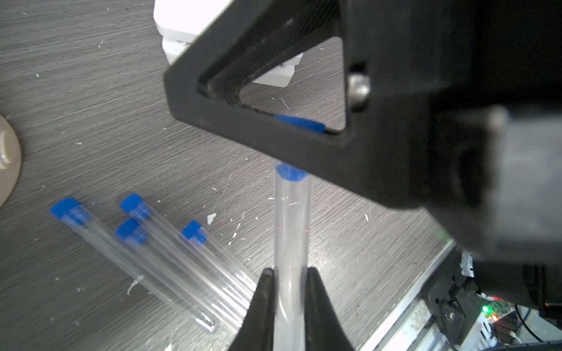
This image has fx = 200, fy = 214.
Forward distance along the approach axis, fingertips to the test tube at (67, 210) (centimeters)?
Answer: Looks like 6.4 centimeters.
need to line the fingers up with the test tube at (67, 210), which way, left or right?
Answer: Pretty sure it's left.
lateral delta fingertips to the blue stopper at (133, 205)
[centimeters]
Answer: That's 13.0 centimeters left.
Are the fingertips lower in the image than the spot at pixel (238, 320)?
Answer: No.
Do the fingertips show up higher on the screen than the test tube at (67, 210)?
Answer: No.
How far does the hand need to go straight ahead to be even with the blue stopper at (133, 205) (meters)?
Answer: 0.076 meters.
